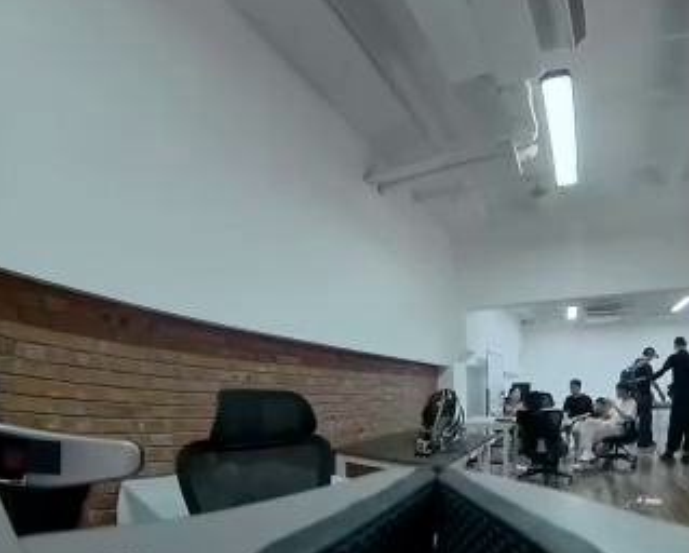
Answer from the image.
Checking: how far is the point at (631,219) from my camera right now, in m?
Roughly 2.51 metres
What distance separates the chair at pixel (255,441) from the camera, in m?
Roughly 0.92 metres
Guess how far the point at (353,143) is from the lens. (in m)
Roughly 2.37 metres
